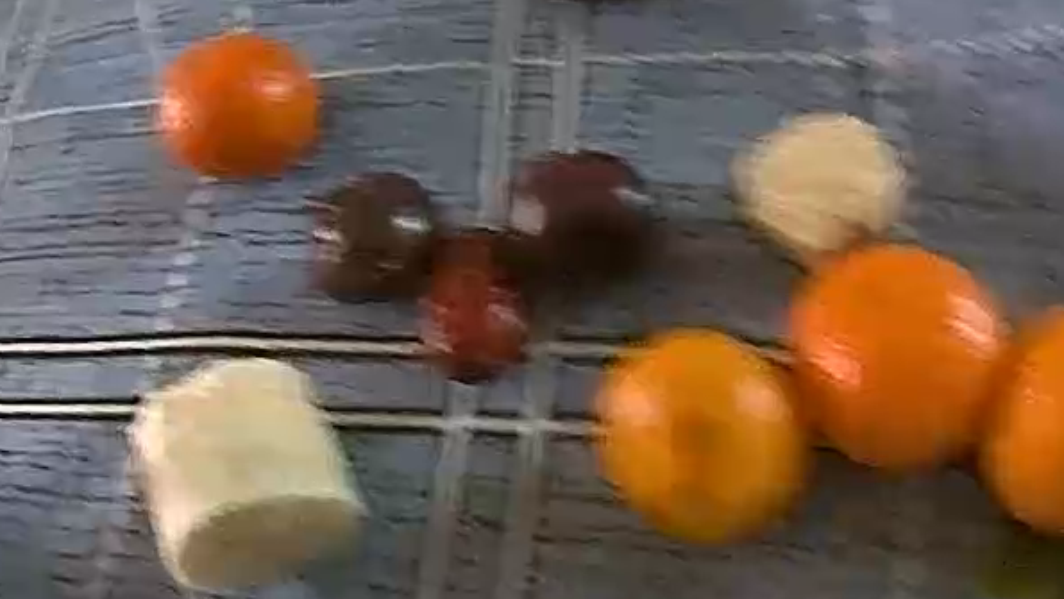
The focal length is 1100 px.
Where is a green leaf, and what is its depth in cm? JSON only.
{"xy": [1041, 578], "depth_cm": 16.2}
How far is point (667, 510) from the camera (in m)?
0.17
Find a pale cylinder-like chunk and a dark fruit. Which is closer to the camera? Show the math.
Pale cylinder-like chunk: pixel (247, 481), depth ~ 18.1 cm
Dark fruit: pixel (376, 231), depth ~ 21.0 cm
Comparison: 18.1 < 21.0
Closer to the camera: pale cylinder-like chunk
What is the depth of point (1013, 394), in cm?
15.2
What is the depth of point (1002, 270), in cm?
18.6
